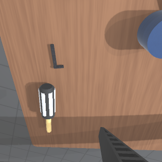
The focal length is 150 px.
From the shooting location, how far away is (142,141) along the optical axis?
0.958ft

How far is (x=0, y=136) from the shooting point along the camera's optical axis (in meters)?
0.281

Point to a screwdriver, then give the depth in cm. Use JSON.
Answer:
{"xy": [47, 103], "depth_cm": 20.9}

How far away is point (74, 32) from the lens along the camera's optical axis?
181mm

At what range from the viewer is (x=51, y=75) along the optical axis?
210mm

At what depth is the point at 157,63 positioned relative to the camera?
20.7cm

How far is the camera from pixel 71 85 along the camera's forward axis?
22.1 cm

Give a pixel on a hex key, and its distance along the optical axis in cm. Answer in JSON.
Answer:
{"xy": [54, 58], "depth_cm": 19.2}

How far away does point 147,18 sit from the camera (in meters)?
0.173

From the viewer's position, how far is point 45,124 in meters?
0.264

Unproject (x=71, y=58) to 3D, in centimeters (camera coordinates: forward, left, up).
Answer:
(19.8, 1.4, 3.0)

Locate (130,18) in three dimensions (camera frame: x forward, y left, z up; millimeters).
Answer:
(176, -53, 69)

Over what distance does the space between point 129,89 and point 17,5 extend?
0.602ft
